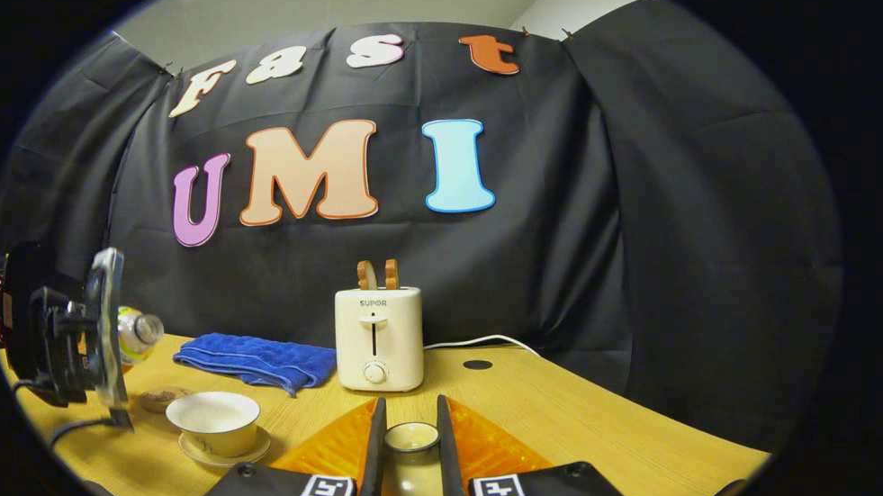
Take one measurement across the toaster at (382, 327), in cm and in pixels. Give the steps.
Real size ~ 13.2 cm
Opposite edges: (334, 327), (421, 327)
Apparent size = 421 - 334 = 87 px
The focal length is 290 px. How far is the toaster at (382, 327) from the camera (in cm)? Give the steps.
Depth = focal length * real size / apparent size = 290 * 13.2 / 87 = 44.0 cm
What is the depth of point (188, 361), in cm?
41.5
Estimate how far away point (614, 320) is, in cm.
65.6
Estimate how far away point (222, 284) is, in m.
0.715
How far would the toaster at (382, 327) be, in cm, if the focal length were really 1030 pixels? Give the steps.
Depth = focal length * real size / apparent size = 1030 * 13.2 / 87 = 156.3 cm
